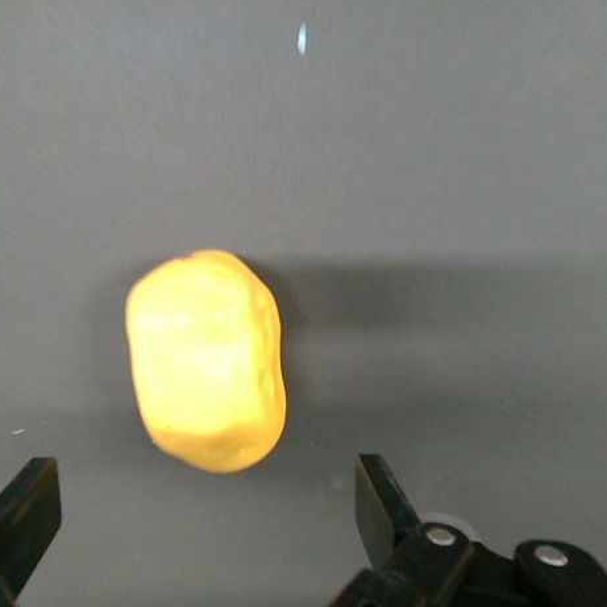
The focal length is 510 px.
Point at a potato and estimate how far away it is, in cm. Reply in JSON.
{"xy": [206, 360], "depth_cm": 18.1}
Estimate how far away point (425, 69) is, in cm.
20.1
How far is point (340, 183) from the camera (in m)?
0.211
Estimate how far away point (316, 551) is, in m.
0.249
